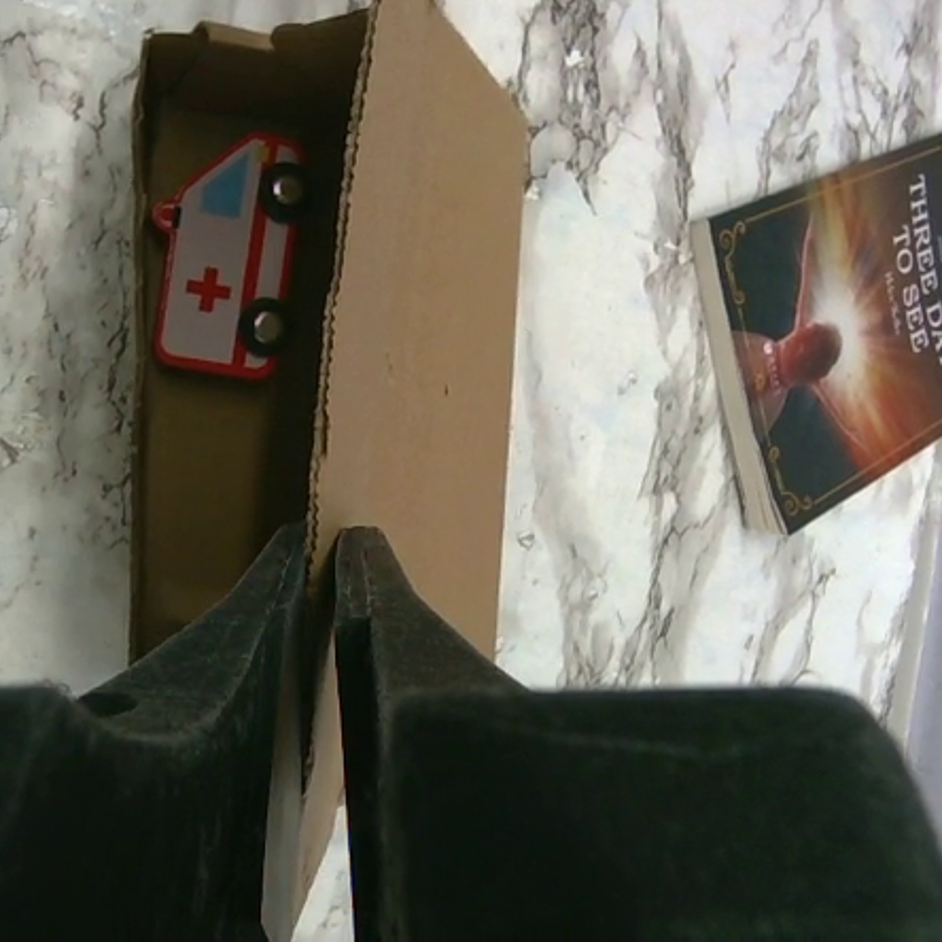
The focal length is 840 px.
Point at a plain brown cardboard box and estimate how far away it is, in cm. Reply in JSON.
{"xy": [376, 427], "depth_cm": 15.7}
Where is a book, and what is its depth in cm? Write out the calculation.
Position in the image: (858, 349)
Endpoints: (820, 180), (887, 469)
Apparent size = √((887 - 820)² + (469 - 180)²) = 297 px
Physical size ≈ 14.3 cm
Depth = focal length · physical size / apparent size = 840 · 14.3 / 297 = 40.4 cm
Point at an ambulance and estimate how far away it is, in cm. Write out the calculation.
Position in the image: (230, 225)
Endpoints: (208, 372), (238, 142)
Apparent size = √((238 - 208)² + (372 - 142)²) = 232 px
Physical size ≈ 6.6 cm
Depth = focal length · physical size / apparent size = 840 · 6.6 / 232 = 23.9 cm
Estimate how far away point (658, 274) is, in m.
0.35
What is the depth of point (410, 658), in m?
0.09
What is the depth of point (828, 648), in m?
0.43
